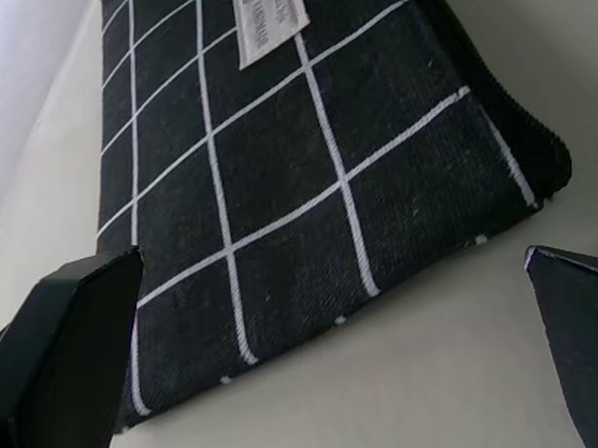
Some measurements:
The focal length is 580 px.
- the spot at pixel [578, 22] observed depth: 12.9 centimeters
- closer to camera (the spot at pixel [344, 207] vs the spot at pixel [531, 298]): The spot at pixel [531, 298]
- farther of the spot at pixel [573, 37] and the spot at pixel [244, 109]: The spot at pixel [244, 109]
